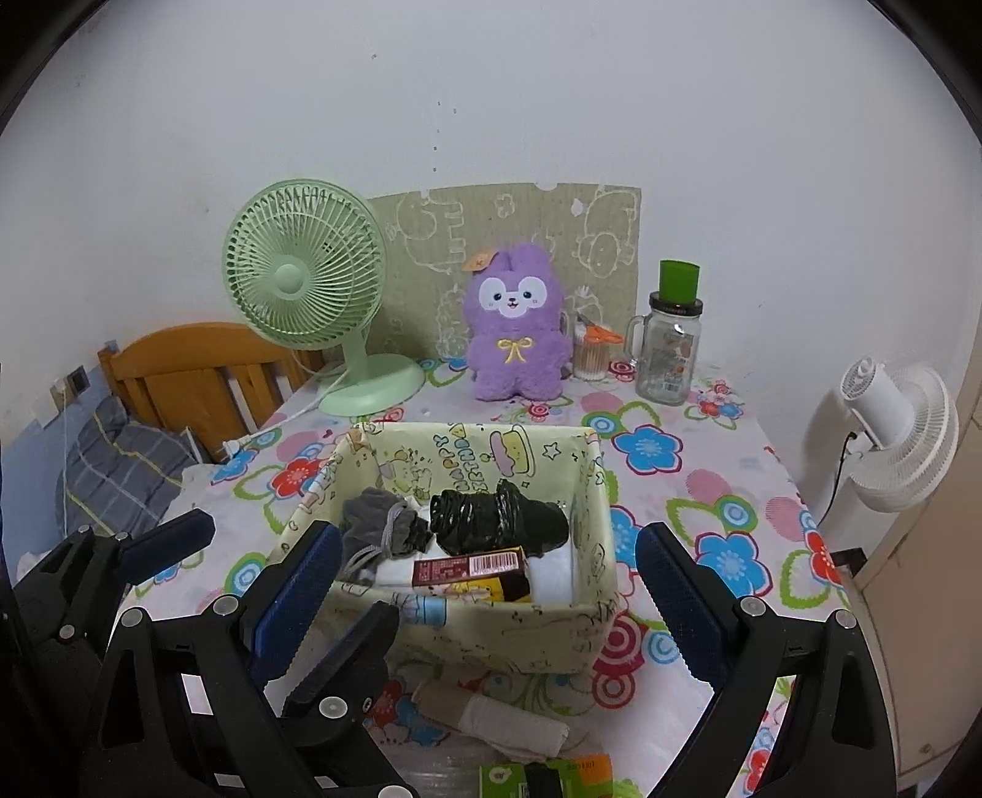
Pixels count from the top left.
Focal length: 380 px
[request] I want to know how far the grey drawstring pouch is from the camera. I need it in inches. No need to be exact.
[reply] About 10 inches.
[request] I need the actual distance from the worktop seen at (706, 491) to the green fan seen at (307, 271), not the on-screen one. I need it in inches. No need to be exact.
[reply] About 19 inches.
[request] For the purple plush toy, is its width over 3 inches? (Y/N)
[reply] Y.
[request] Which has more distance from the camera: the green fan or the cotton-swab tub?
[reply] The cotton-swab tub.
[request] Estimate the distance from the camera to the patterned board. I need it in inches. No need to be exact.
[reply] About 20 inches.
[request] Is the red carton or the black crumpled bag the nearer one?
[reply] The red carton.
